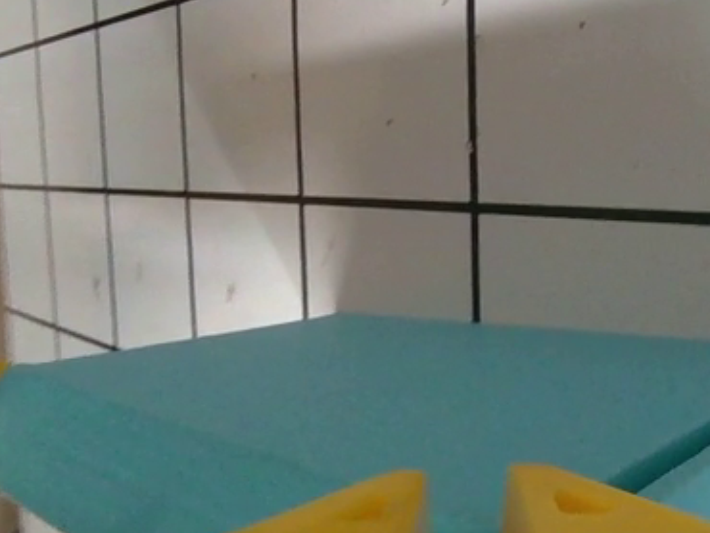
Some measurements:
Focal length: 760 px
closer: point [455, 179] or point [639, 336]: Point [639, 336].
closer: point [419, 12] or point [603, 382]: Point [603, 382].
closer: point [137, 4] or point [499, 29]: Point [499, 29].
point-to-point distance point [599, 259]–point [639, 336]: 26 millimeters.
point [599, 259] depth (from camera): 224 millimeters.
